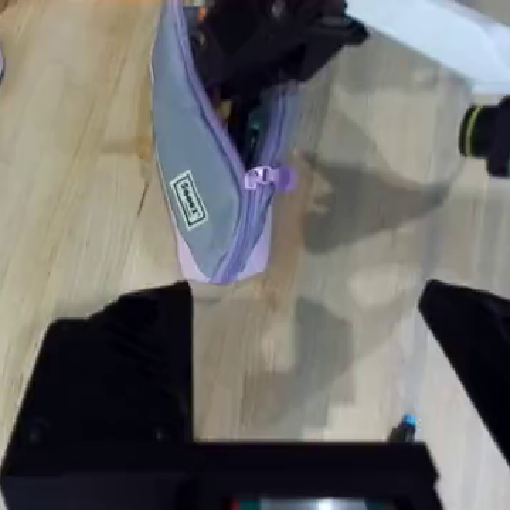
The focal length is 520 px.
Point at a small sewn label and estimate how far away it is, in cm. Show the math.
Location: (183, 184)
Opposite edges: (178, 175), (198, 224)
Apparent size = √((198 - 178)² + (224 - 175)²) = 53 px
True size ≈ 3.8 cm
Distance from the camera = focal length × true size / apparent size = 520 × 3.8 / 53 = 37.3 cm
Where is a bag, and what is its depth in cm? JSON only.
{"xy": [220, 191], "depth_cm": 34.7}
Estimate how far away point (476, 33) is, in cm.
22.7
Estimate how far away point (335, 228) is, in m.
0.431
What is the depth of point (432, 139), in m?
0.447
